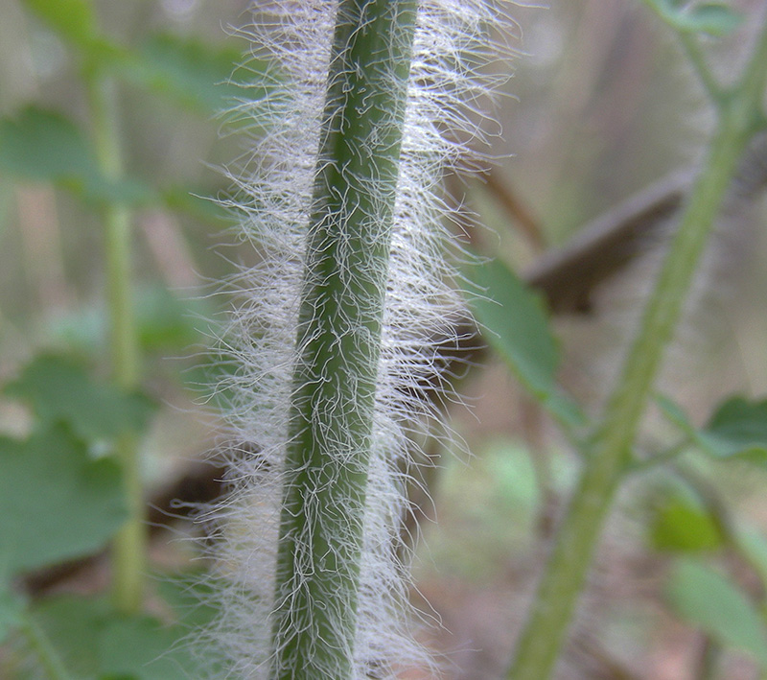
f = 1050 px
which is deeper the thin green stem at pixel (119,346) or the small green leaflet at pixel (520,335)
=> The thin green stem.
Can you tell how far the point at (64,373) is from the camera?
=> 9.4 cm.
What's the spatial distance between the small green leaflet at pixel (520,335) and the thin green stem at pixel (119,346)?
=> 4.5 cm.
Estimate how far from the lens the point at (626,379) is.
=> 8.2 cm.
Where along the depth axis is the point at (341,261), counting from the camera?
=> 5.3 cm.
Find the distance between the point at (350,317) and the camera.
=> 5.3 cm.
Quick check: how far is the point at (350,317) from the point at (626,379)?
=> 3.5 cm.
